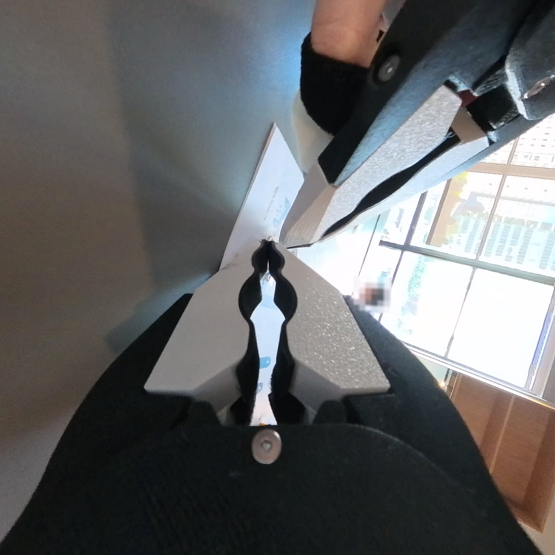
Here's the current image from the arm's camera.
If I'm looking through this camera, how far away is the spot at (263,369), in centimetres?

Approximately 19.1 cm.

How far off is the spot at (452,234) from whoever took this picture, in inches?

Approximately 128.5 in.

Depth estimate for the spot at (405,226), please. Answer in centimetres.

Approximately 349.3 cm.

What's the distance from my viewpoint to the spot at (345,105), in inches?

Approximately 3.3 in.

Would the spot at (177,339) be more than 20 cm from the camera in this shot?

Nope.

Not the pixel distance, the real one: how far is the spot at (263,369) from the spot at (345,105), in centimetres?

Approximately 16.8 cm.

